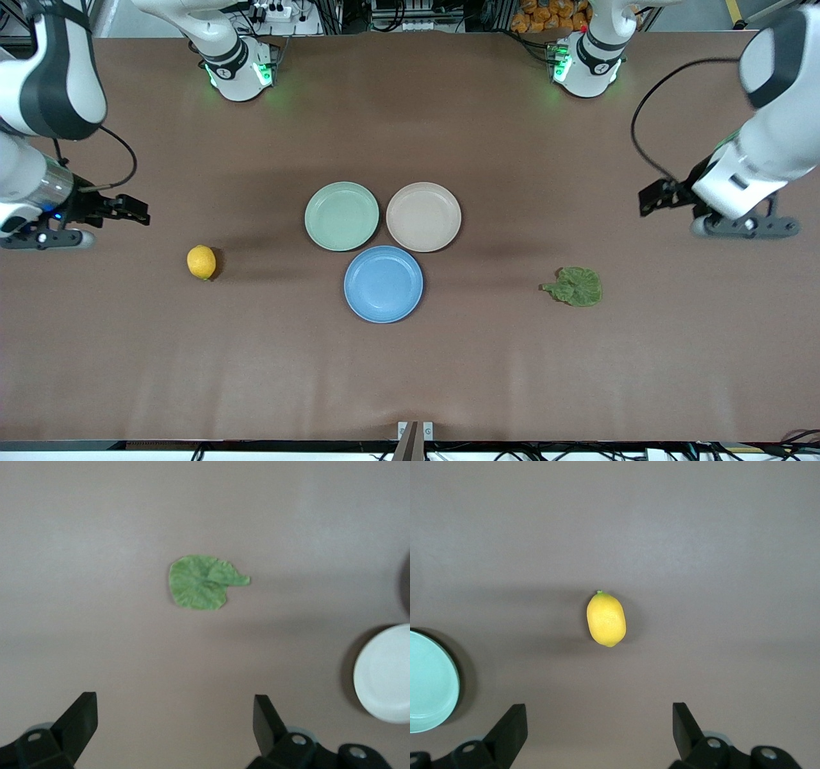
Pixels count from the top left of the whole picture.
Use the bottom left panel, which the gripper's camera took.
<question>how far ahead along the gripper direction is the leaf seen at (203, 582)
(in metres)</question>
<answer>0.339m</answer>
<question>What translation, sideways and vertical only, points the jaws at the leaf seen at (203, 582) (metres)?</question>
<answer>0.031m right, 0.078m up</answer>
